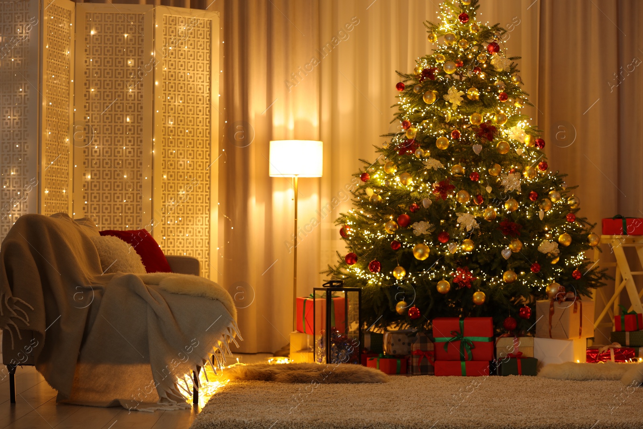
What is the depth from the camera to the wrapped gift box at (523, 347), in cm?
350.8
